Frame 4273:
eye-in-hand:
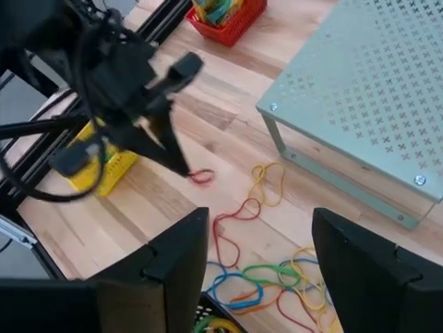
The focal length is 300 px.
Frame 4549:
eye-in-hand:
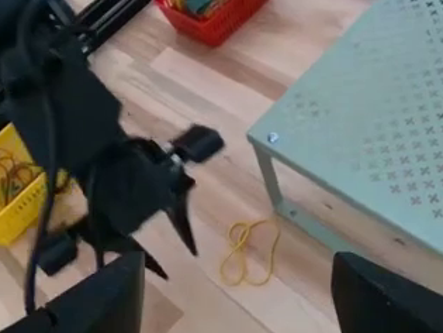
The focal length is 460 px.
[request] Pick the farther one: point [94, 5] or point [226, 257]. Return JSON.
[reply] {"result": "point [94, 5]"}
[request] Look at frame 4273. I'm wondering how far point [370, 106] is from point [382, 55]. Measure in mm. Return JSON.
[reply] {"result_mm": 71}
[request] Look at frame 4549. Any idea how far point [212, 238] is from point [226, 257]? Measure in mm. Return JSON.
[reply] {"result_mm": 28}
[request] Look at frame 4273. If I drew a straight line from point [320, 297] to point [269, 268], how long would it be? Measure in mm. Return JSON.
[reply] {"result_mm": 74}
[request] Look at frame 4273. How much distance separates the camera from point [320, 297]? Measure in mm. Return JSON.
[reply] {"result_mm": 373}
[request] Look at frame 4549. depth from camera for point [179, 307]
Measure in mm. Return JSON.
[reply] {"result_mm": 456}
